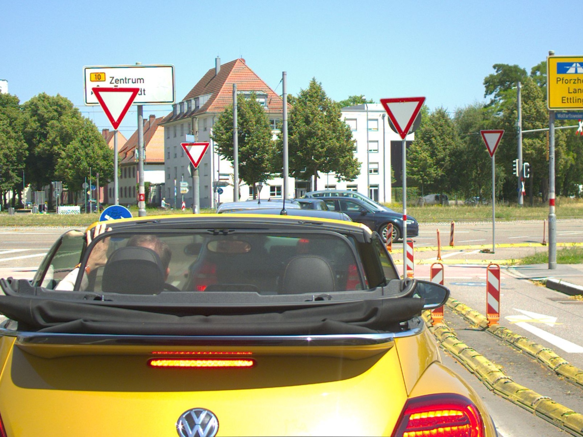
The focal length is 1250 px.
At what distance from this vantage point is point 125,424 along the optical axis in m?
3.35

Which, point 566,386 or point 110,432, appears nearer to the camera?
point 110,432

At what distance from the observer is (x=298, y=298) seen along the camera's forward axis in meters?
4.63

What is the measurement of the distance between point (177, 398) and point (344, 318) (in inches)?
25.3

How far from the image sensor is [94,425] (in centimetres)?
337

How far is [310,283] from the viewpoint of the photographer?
462cm

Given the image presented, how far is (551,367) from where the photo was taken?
37.8ft

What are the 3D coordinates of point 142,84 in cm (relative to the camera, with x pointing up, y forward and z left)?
(272, 2544, 304)

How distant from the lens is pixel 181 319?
379cm

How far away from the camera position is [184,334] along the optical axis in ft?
12.0

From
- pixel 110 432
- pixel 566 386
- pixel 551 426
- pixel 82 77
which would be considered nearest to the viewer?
pixel 110 432

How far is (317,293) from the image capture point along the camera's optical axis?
15.2ft

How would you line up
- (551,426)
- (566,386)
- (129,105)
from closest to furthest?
1. (551,426)
2. (566,386)
3. (129,105)

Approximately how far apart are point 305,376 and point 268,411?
0.16m

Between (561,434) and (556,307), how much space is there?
32.0 feet

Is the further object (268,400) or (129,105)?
(129,105)

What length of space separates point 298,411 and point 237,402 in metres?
0.17

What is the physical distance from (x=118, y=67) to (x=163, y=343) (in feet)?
73.1

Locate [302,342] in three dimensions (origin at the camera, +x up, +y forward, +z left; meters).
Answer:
(-0.36, 3.69, -0.03)

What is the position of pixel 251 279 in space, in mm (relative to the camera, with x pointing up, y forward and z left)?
(-225, 4614, 148)

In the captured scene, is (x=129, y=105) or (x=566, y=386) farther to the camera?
(x=129, y=105)

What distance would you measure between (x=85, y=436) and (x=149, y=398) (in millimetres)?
206

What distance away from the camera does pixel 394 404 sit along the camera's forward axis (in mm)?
3468
